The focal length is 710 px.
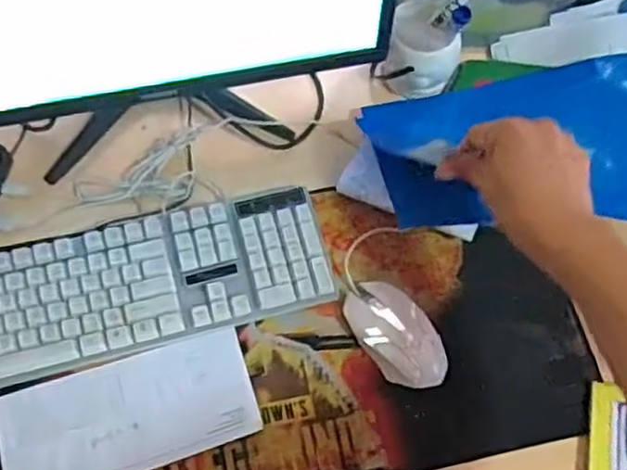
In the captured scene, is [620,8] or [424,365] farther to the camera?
[620,8]

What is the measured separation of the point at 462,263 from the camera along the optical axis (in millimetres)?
706

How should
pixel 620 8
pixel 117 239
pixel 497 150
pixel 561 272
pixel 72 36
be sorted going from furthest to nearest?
pixel 620 8 → pixel 117 239 → pixel 72 36 → pixel 497 150 → pixel 561 272

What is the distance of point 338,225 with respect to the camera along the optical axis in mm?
728

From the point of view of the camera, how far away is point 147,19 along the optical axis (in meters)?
0.616

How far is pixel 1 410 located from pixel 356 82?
1.628ft

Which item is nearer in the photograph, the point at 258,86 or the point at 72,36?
the point at 72,36

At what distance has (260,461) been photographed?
0.633 m

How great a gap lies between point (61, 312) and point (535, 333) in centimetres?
44.6

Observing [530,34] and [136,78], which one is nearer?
[136,78]

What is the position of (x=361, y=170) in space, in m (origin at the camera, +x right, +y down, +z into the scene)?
(0.049, -0.066, 0.723)

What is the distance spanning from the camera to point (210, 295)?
67.4cm

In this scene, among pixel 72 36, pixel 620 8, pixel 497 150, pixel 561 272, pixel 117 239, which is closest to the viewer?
pixel 561 272

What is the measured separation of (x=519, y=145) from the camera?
50.2 cm

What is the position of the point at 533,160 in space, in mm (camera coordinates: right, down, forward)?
(156, -53, 495)

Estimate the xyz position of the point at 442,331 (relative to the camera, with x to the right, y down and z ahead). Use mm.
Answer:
(129, 96, 699)

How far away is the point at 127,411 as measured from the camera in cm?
64.3

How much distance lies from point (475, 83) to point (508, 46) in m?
0.057

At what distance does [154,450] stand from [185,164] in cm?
28.9

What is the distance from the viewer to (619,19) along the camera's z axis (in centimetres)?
78.3

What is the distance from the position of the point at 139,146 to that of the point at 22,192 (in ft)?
0.413

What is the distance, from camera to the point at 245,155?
2.477 feet

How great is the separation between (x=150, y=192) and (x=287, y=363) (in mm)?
226
